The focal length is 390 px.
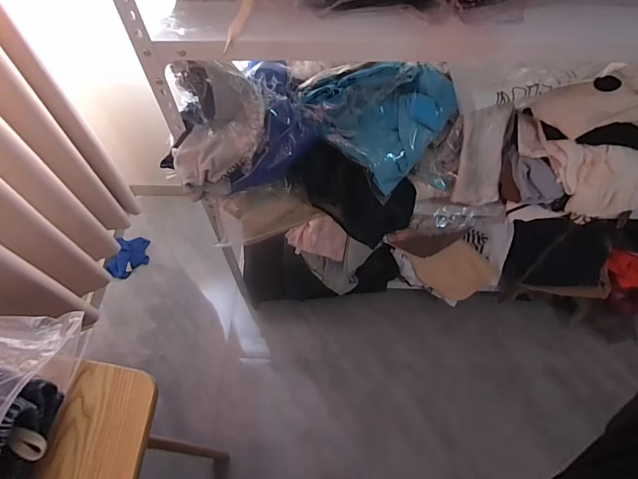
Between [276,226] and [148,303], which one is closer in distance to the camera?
[276,226]

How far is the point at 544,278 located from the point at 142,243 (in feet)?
4.934

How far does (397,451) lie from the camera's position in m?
1.142

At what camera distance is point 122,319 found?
1.446m

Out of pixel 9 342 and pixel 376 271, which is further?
pixel 376 271

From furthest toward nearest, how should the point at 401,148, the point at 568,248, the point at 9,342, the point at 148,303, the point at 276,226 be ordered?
the point at 148,303, the point at 568,248, the point at 276,226, the point at 401,148, the point at 9,342

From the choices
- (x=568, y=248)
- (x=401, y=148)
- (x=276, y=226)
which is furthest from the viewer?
(x=568, y=248)

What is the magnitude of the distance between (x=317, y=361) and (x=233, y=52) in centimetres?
102.7

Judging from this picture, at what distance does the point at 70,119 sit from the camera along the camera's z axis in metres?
1.040

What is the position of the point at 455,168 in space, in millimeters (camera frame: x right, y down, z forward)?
(287, -150, 821)

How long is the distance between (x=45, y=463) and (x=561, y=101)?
1.073m

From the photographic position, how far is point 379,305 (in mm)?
1376

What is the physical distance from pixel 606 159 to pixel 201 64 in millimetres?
790

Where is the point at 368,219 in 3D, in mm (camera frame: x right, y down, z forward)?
(103, -42, 822)

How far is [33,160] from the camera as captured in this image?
955mm

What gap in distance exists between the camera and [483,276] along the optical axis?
1.252 meters

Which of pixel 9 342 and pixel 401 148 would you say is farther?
pixel 401 148

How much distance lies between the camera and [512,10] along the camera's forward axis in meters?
0.578

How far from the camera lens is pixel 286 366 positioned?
131.3cm

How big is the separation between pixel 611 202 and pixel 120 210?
4.452ft

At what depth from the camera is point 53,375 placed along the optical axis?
0.528 metres

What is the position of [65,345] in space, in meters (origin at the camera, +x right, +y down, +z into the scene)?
(-0.348, 0.146, 0.535)

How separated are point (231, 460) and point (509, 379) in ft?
3.110
